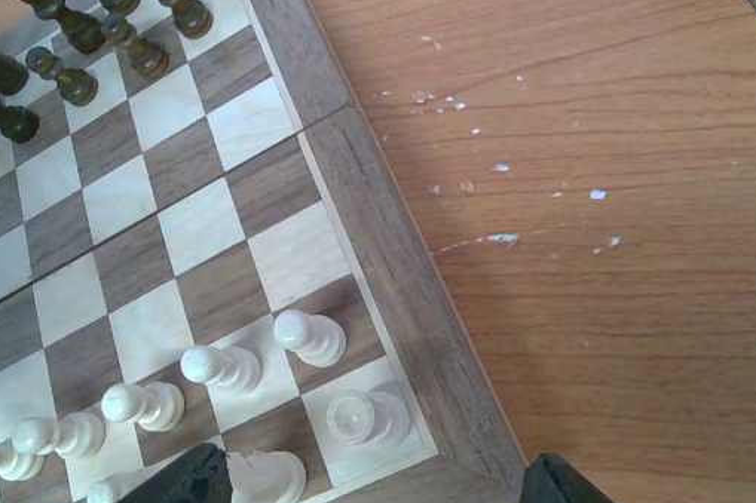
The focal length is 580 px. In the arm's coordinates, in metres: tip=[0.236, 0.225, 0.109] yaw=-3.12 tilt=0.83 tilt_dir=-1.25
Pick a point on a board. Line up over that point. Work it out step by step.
Board: pixel (220, 195)
Where the gripper would land: (466, 467)
Offset right in the image ≈ -0.086 m
Offset up in the image ≈ 0.095 m
Image right, in the arm's axes = (cos(yaw), sin(yaw)) = (cos(-3.12), sin(-3.12)) = (-1.000, -0.022)
Image up, in the arm's axes = (-sin(yaw), cos(yaw)) = (0.022, -1.000)
Move = offset right × image right + offset up × image up = -0.086 × (-1.000, -0.022) + 0.095 × (0.022, -1.000) = (0.088, -0.093) m
Goal = tip + move = (0.236, 0.225) + (0.088, -0.093) = (0.324, 0.132) m
Length of the move = √(0.088² + (-0.093)²) = 0.128 m
Lined up already (within 0.02 m)? 0.128 ≥ 0.02, so no
